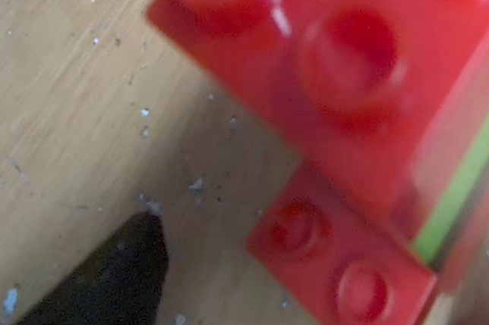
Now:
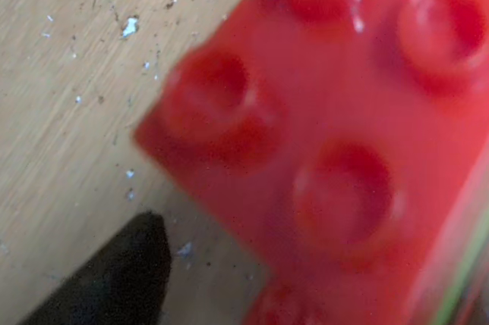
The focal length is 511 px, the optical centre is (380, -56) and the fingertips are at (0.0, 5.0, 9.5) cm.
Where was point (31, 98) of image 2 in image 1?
[51, 39]
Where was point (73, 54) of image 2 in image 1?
out of view
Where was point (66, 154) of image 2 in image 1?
[84, 91]
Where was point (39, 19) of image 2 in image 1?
out of view
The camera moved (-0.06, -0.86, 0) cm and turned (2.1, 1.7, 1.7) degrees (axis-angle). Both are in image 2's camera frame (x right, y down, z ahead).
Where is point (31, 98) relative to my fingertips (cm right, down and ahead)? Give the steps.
In image 1: (51, 39)
Lens distortion: small, but non-square pixels can throw off triangulation
Depth ≈ 18.2 cm
Right of the camera ≈ -12.5 cm
Down from the camera ≈ 5.2 cm
Offset = (right, down, depth) - fingertips = (-12.5, 5.2, 18.2) - (0.0, 5.0, 9.5) = (-12.5, 0.2, 8.7) cm
Between the fingers? no
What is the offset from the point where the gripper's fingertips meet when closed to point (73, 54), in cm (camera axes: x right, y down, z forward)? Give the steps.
In image 1: out of view, so can't triangulate
Depth ≈ 19.0 cm
Right of the camera ≈ -11.5 cm
Down from the camera ≈ 3.8 cm
Offset = (right, down, depth) - fingertips = (-11.5, 3.8, 19.0) - (0.0, 5.0, 9.5) = (-11.5, -1.2, 9.5) cm
Between the fingers? no
